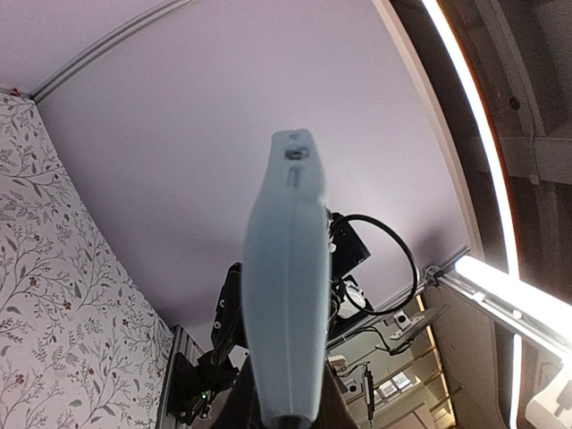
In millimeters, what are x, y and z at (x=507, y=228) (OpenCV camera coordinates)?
(1793, 145, 1986)

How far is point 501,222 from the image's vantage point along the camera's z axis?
203.8 centimetres

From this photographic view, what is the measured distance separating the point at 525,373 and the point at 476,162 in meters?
2.582

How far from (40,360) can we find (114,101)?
1.948 feet

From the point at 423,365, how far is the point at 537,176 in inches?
176.79

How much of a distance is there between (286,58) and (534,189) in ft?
8.130

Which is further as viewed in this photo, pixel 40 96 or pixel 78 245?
pixel 40 96

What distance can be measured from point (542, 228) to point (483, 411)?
12.799ft

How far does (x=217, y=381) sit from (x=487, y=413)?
573.6cm

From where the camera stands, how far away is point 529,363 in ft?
7.752

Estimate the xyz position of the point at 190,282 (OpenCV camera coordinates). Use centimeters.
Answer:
(-24.2, 19.1, 76.2)

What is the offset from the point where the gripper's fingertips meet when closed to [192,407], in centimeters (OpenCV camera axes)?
(-19.4, 37.0, 44.5)

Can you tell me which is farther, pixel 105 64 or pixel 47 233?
pixel 105 64

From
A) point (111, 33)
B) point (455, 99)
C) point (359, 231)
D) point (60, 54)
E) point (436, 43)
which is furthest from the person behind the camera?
point (455, 99)

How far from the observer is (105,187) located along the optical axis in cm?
67.0

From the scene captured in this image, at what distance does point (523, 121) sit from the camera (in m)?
1.788

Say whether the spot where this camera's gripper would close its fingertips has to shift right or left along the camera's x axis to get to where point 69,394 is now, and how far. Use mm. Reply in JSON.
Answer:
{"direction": "left", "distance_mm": 293}

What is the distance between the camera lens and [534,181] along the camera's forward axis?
1.863 m

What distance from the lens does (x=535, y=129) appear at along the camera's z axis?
1703mm

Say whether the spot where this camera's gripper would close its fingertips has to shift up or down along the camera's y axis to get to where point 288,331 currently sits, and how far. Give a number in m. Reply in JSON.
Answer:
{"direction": "up", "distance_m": 0.030}

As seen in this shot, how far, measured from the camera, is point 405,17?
2.243 metres

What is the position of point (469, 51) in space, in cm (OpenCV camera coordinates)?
(160.9, -136.9, 204.5)

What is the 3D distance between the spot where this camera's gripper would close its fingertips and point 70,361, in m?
0.431

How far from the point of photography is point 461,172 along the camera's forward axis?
263.2cm

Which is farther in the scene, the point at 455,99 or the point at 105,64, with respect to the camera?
the point at 455,99

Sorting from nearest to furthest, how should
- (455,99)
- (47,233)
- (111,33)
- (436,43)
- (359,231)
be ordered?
(47,233) → (111,33) → (359,231) → (436,43) → (455,99)

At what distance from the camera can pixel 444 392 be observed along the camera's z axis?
4.707m
